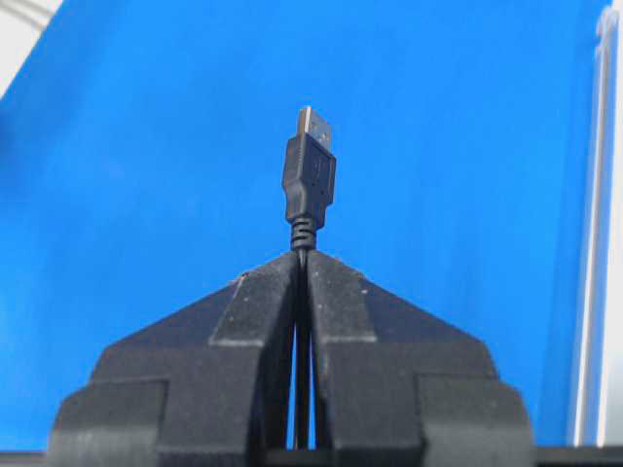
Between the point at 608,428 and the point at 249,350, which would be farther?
the point at 608,428

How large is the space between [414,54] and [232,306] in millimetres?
250

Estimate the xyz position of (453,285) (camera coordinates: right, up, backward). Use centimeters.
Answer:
(6.0, -1.8, -25.9)

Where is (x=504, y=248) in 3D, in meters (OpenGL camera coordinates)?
(0.083, -0.003, -0.267)

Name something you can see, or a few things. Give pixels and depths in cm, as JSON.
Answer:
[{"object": "frame bar", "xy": [598, 243], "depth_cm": 24.9}]

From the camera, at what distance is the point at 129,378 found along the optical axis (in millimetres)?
73

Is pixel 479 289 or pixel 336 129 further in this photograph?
pixel 336 129

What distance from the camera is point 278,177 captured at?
28.6 cm

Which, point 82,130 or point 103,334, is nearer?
point 103,334

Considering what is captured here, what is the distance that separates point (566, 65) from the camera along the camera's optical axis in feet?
1.025

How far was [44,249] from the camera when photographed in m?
0.269

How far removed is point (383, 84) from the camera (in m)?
0.311

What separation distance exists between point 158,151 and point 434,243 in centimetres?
13.3

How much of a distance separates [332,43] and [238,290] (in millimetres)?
239

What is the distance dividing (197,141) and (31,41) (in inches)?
4.64

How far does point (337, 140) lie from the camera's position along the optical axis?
0.968ft

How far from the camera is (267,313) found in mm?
99

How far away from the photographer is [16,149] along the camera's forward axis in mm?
294
